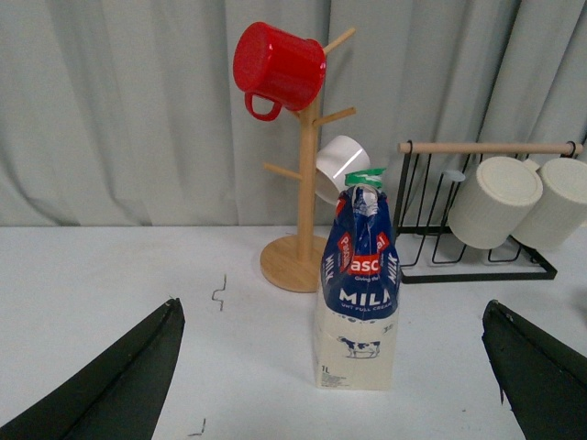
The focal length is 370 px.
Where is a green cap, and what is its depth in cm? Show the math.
Pixel: (368, 176)
Edge pixels: (346, 178), (381, 178)
Apparent size = 381 - 346 = 35 px
Physical size ≈ 2.7 cm
Depth = focal length × physical size / apparent size = 370 × 2.7 / 35 = 28.5 cm
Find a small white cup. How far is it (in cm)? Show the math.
Pixel: (559, 213)
Edge pixels: (539, 248), (576, 161)
Apparent size = √((576 - 539)² + (248 - 161)²) = 95 px
Physical size ≈ 11.6 cm
Depth = focal length × physical size / apparent size = 370 × 11.6 / 95 = 45.2 cm
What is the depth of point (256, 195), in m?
0.57
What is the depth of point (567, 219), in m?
0.43
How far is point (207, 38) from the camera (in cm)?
45.0
